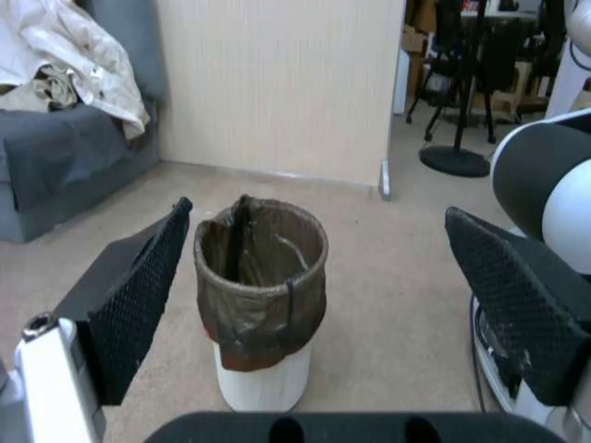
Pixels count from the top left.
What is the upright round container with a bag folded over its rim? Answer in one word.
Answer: Bin
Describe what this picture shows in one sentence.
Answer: Seen from between two black gripper fingers, a lined trash can stands on the floor of a room, with a pale partition behind it and a grey sofa with clothes on it to the left.
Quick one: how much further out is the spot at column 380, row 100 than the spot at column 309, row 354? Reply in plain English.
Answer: The spot at column 380, row 100 is more remote from the camera than the spot at column 309, row 354 by 76.5 cm.
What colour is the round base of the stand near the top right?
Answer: Black
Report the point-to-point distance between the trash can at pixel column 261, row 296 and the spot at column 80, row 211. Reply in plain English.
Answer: The direct distance between the trash can at pixel column 261, row 296 and the spot at column 80, row 211 works out to 104.5 cm.
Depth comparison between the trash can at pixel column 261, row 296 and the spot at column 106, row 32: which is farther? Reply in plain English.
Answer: Of the pair the trash can at pixel column 261, row 296 and the spot at column 106, row 32, the one farther out is the spot at column 106, row 32.
